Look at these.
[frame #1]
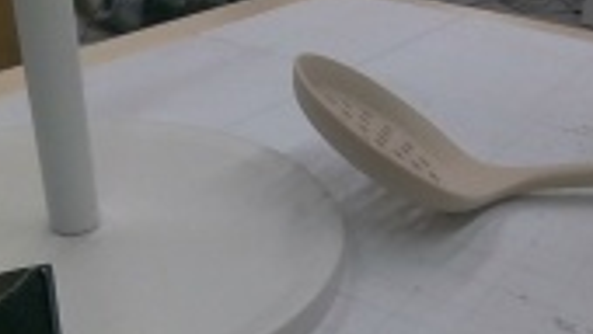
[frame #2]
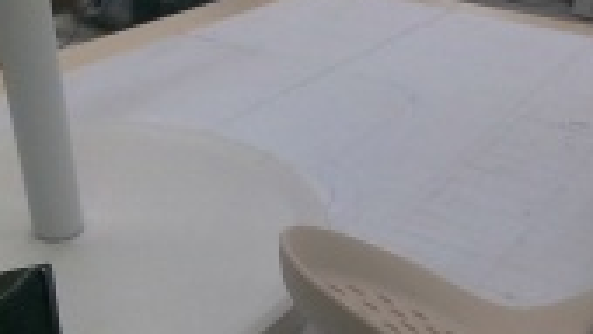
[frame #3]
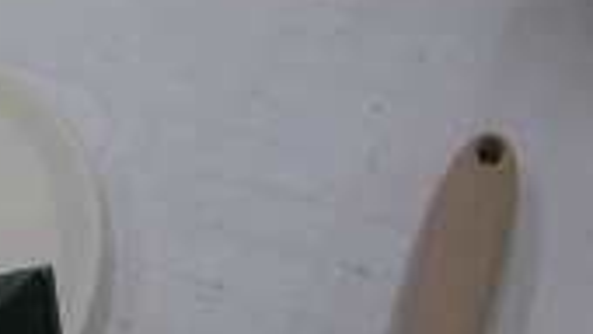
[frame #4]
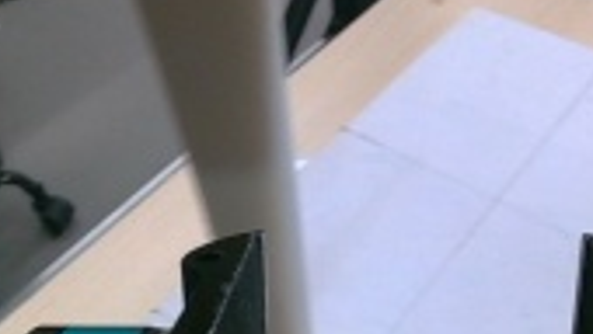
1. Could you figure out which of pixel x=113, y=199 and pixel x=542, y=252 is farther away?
Pixel x=113, y=199 is the more distant one.
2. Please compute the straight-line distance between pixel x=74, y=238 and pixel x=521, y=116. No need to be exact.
approx 987 mm
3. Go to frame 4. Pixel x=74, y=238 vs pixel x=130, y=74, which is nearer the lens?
Pixel x=74, y=238 is closest.
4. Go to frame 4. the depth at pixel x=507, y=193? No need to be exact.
Estimated at 521 mm.
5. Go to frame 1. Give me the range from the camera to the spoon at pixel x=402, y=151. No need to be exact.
I'd say 325 mm.
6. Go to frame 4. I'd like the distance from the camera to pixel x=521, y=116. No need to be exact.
Somewhere near 576 mm.
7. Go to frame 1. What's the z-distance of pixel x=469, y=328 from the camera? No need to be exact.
It's roughly 264 mm from the lens.
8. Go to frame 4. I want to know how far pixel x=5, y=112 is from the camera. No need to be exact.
About 1609 mm from the camera.
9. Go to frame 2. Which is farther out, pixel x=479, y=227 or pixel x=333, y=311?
Pixel x=479, y=227 is the more distant one.
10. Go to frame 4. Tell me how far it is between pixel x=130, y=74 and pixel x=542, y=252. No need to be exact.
Just about 1318 mm.
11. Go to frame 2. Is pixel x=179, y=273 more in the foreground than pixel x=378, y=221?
Yes.
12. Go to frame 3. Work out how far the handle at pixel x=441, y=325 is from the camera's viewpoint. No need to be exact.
Around 190 mm.
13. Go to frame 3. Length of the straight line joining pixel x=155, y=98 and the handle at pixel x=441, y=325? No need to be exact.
That's roughly 131 mm.
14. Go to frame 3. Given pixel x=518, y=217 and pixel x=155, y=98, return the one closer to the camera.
Closer: pixel x=518, y=217
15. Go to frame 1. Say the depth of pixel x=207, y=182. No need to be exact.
Roughly 340 mm from the viewpoint.
